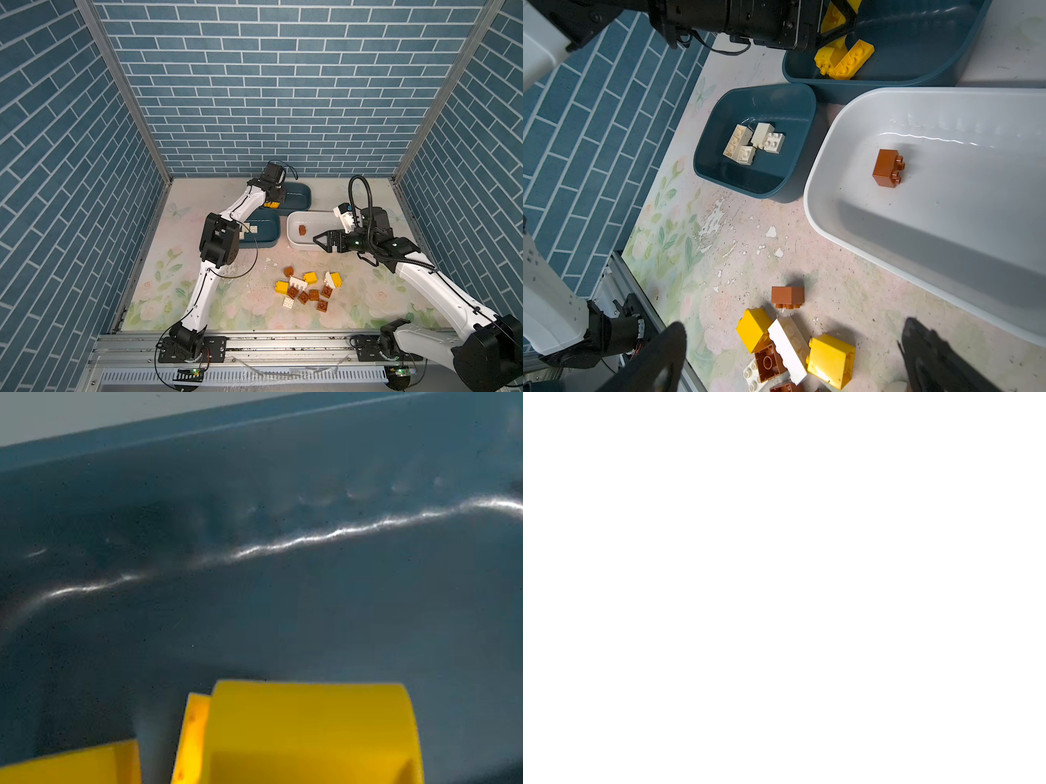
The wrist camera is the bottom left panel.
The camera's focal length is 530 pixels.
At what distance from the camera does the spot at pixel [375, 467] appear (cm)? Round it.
16 cm

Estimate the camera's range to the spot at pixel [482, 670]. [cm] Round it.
18 cm

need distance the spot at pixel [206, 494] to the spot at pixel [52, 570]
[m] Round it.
0.06 m

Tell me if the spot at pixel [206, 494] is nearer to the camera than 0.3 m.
Yes

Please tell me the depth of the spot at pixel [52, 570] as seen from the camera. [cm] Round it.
17 cm

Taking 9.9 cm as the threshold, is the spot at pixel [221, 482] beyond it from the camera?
Yes

